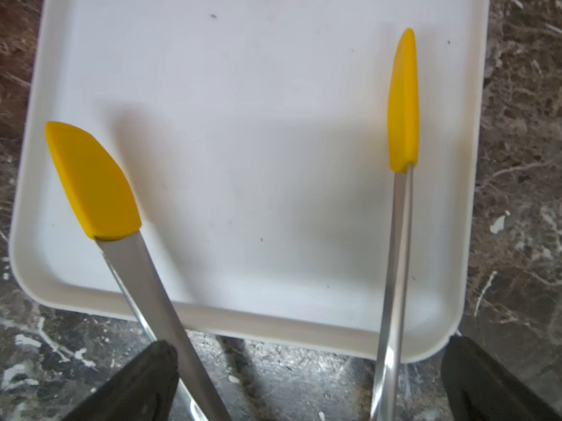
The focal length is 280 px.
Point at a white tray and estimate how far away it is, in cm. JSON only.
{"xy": [216, 49], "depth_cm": 18.1}
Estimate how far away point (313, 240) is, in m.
0.171
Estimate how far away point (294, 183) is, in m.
0.173
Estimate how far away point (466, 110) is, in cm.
16.9
